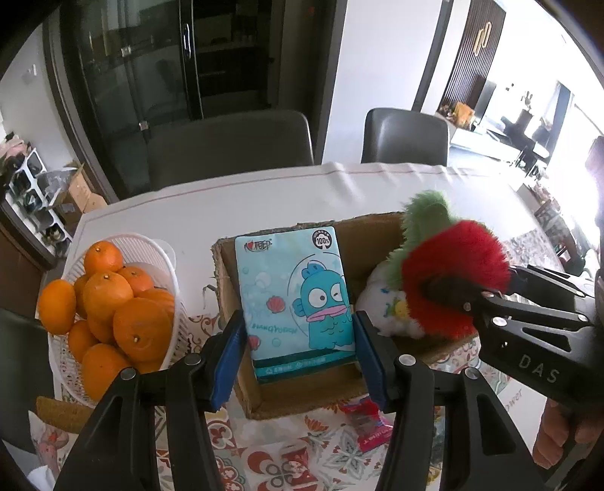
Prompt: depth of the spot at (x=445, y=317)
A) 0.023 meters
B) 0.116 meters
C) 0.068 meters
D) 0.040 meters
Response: B

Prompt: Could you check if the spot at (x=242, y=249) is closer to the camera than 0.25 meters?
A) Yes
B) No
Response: A

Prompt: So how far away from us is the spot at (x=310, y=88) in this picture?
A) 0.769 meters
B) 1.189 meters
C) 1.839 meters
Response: B

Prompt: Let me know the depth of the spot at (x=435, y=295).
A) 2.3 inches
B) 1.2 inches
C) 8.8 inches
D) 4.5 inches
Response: D

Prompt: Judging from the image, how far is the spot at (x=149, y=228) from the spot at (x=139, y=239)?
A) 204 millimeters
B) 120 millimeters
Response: B

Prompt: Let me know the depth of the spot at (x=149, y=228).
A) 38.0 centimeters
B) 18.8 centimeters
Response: A

